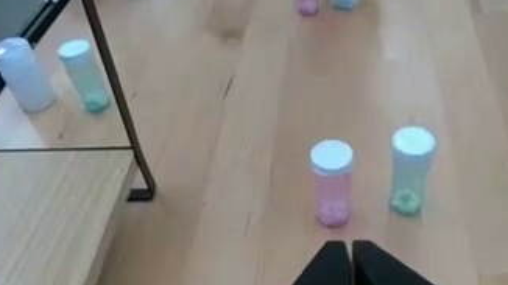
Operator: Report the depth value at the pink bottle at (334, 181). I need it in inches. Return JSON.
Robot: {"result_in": 12.5}
